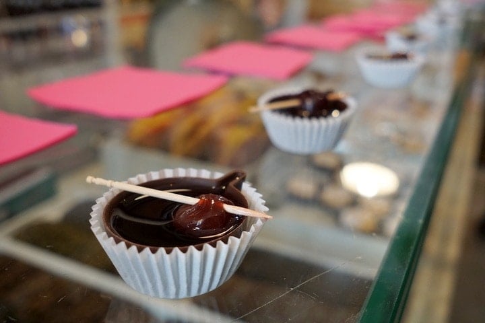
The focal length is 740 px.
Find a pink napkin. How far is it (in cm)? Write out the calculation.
Position in the image: (126, 92)
Endpoints: (31, 96), (226, 81)
Span in the image = sqrt((226 - 31)**2 + (96 - 81)**2) = 196 px
Real span ~ 11.8 cm
Depth = focal length * real span / span in the image = 740 * 11.8 / 196 = 44.6 cm
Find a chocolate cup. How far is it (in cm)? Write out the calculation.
Position in the image: (175, 183)
Endpoints: (104, 225), (241, 192)
Span in the image = sqrt((241 - 104)**2 + (225 - 192)**2) = 141 px
Real span ~ 5.2 cm
Depth = focal length * real span / span in the image = 740 * 5.2 / 141 = 27.3 cm
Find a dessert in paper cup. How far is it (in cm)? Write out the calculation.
Position in the image: (176, 233)
Endpoints: (100, 243), (265, 219)
Span in the image = sqrt((265 - 100)**2 + (243 - 219)**2) = 167 px
Real span ~ 5.5 cm
Depth = focal length * real span / span in the image = 740 * 5.5 / 167 = 24.4 cm
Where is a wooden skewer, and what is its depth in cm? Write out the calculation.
Position in the image: (171, 196)
Endpoints: (86, 177), (272, 218)
Span in the image = sqrt((272 - 86)**2 + (218 - 177)**2) = 190 px
Real span ~ 6.5 cm
Depth = focal length * real span / span in the image = 740 * 6.5 / 190 = 25.3 cm
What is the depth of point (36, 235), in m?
0.281
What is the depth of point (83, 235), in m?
0.282
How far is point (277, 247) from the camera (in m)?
0.279
